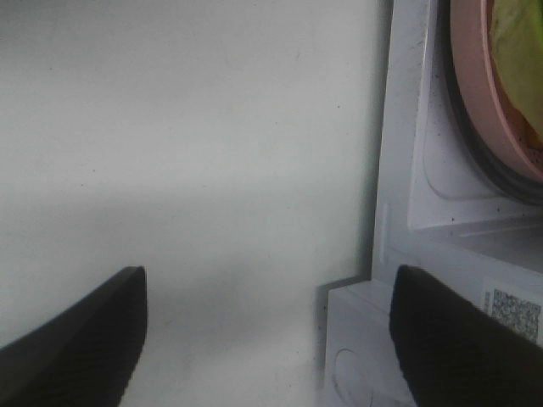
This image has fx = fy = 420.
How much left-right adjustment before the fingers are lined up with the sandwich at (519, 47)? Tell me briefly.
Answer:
From here, 141 mm right.
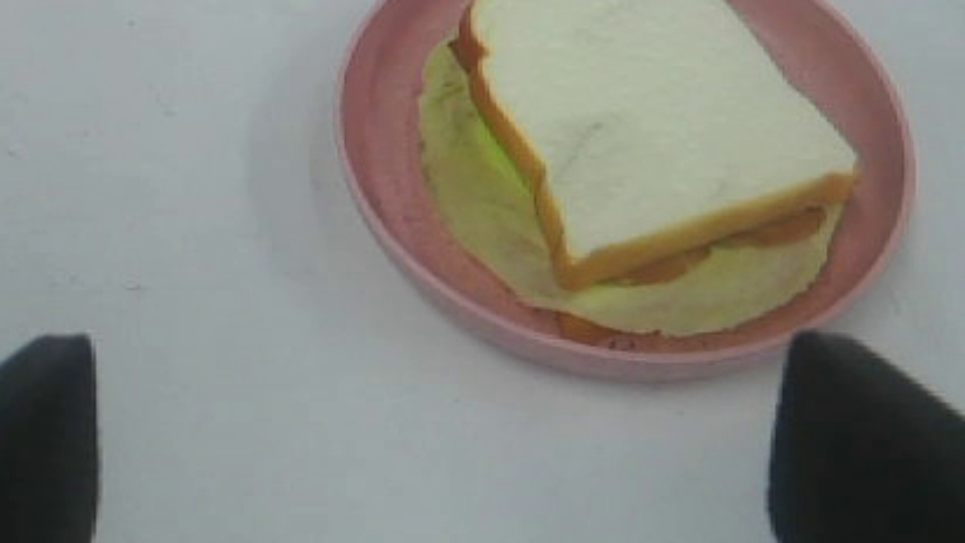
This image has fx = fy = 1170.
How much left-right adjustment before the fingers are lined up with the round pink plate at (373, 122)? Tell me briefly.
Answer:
From here, 19 mm left.
